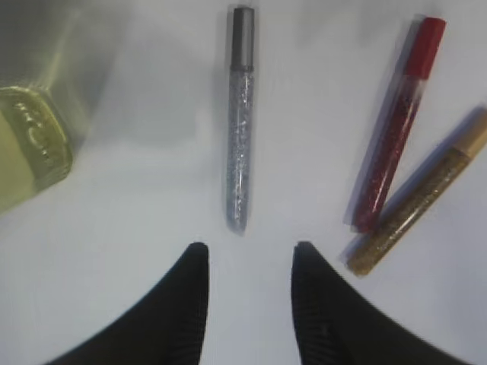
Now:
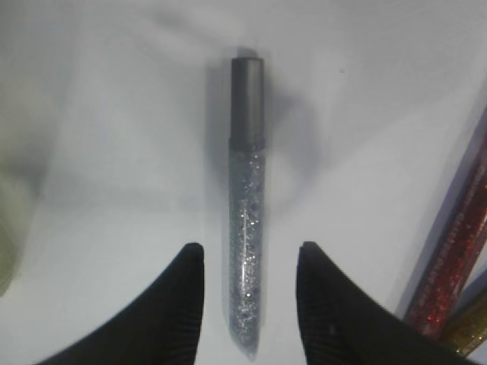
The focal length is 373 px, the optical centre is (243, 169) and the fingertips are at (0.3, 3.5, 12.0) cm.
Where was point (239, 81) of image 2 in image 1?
[238, 23]
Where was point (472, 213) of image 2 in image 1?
[395, 122]
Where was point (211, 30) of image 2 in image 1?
out of view
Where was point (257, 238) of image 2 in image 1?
[247, 136]
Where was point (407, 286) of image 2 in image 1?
[358, 176]
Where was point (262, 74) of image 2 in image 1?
[253, 20]
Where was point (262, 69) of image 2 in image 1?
[253, 16]
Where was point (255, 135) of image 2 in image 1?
[247, 61]
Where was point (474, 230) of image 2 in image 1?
[397, 135]
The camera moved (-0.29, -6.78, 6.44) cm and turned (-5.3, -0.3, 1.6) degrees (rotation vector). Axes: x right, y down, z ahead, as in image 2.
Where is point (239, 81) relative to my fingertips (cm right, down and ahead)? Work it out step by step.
In image 1: (238, 23)
Lens distortion: small
Corrected for the turn = (238, 23) rotated by (5.3, 0.3, -1.6) degrees = (235, -18)
Parallax in y = -18 − 81 = -99 px
Pixels from centre = -18 − 169 = -187 px
Depth = (focal length × move down − pixels from centre × move ahead) / parallax = (373 × (-6.78) − (-187) × 6.44) / (-99) = (-2528.94 − (-1204.28)) / (-99) = -1324.66 / (-99) = 13.4 cm
Right of the camera = (x − centre x) × depth / focal length = (239 − 243) × 13.4 / 373 = -0.1 cm
Down from the camera = (y − centre y) × depth / focal length = (81 − 169) × 13.4 / 373 = -3.2 cm
Offset = (right, down, depth) − fingertips = (-0.1, -3.2, 13.4) − (0.3, 3.5, 12.0) = (-0.4, -6.7, 1.4) cm
Between the fingers? no
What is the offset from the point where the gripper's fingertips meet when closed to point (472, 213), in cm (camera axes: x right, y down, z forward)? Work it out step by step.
In image 1: (395, 122)
Lens distortion: small
Corrected for the turn = (395, 122) rotated by (5.3, 0.3, -1.6) degrees = (398, 82)
Parallax in y = 82 − 213 = -131 px
Pixels from centre = 82 − 169 = -87 px
Depth = (focal length × move down − pixels from centre × move ahead) / parallax = (373 × (-6.78) − (-87) × 6.44) / (-131) = (-2528.94 − (-560.28)) / (-131) = -1968.66 / (-131) = 15.0 cm
Right of the camera = (x − centre x) × depth / focal length = (472 − 243) × 15.0 / 373 = 9.2 cm
Down from the camera = (y − centre y) × depth / focal length = (213 − 169) × 15.0 / 373 = 1.8 cm
Offset = (right, down, depth) − fingertips = (9.2, 1.8, 15.0) − (0.3, 3.5, 12.0) = (8.9, -1.7, 3.0) cm
Between the fingers? no
